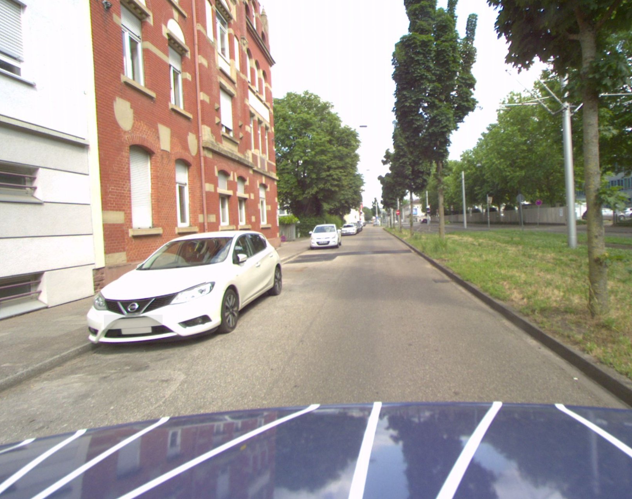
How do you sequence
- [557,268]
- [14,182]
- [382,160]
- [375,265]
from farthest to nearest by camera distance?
[382,160]
[375,265]
[557,268]
[14,182]

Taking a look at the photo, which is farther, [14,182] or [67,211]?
[67,211]

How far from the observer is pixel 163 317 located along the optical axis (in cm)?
494

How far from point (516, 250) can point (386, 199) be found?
3918 centimetres

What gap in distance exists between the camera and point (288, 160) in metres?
40.6

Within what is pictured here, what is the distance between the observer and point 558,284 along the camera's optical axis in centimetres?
690

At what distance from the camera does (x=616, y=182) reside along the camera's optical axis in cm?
5105

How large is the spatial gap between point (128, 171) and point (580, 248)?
15.1 metres

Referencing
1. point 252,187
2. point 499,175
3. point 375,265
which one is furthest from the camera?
point 499,175

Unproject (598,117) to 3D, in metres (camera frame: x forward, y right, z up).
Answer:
(3.61, 3.36, 1.56)

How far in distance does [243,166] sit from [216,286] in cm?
1372

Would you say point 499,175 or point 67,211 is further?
point 499,175

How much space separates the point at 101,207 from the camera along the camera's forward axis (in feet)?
31.4

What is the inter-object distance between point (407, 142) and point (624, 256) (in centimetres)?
816

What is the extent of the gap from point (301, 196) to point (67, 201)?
32.7 m

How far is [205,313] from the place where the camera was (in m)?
5.10

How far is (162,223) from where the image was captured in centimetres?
1194

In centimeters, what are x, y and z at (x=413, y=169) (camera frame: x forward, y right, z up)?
(2442, 708, 576)

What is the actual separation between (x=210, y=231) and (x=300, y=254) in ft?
18.9

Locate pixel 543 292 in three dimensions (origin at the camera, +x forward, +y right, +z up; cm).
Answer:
(632, 445, -86)

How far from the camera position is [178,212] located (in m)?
13.3

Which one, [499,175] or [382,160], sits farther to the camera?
[499,175]

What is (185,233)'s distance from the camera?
13094 millimetres
